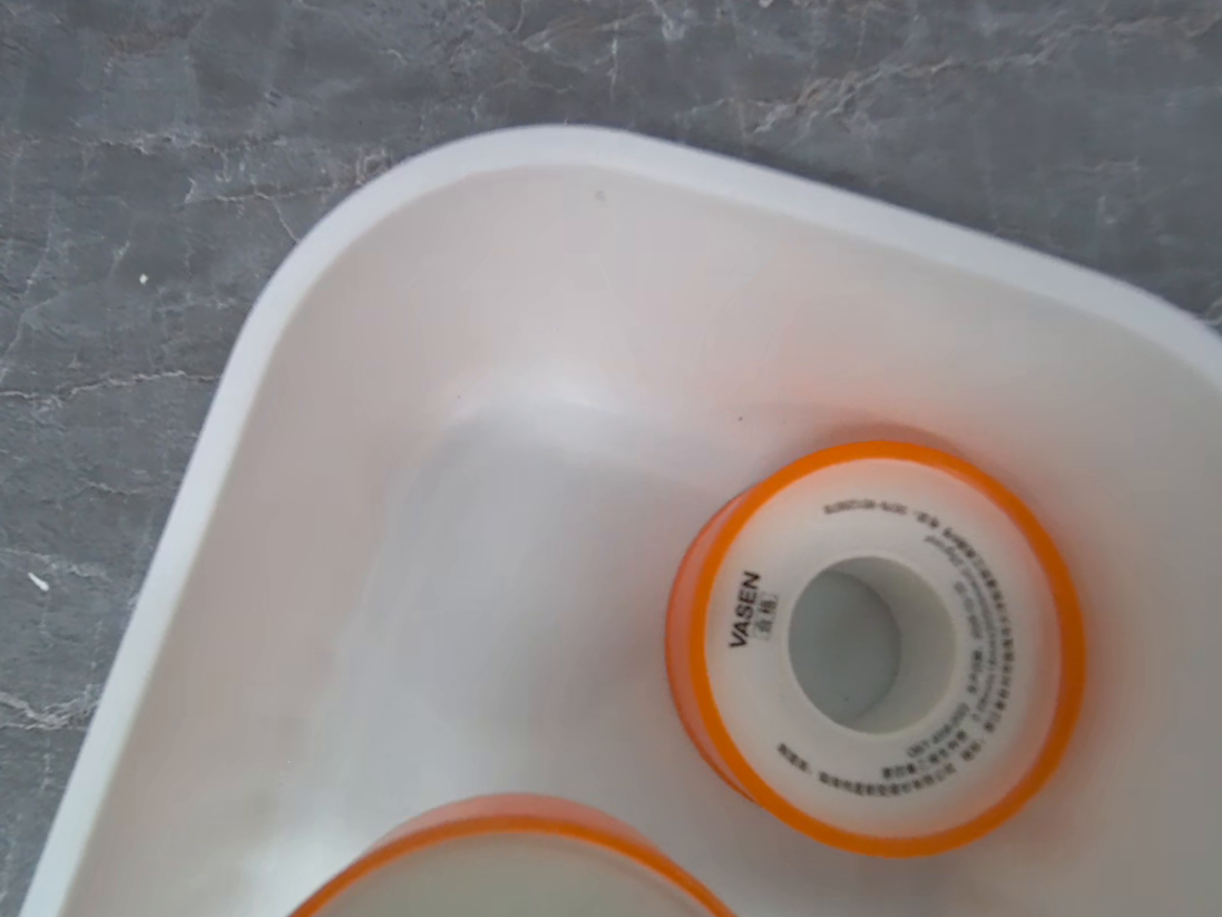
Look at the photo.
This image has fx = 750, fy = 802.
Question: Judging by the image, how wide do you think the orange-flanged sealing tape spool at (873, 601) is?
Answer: roughly 7.2cm

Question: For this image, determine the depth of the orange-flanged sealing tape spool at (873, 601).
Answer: Maybe 15.2cm.

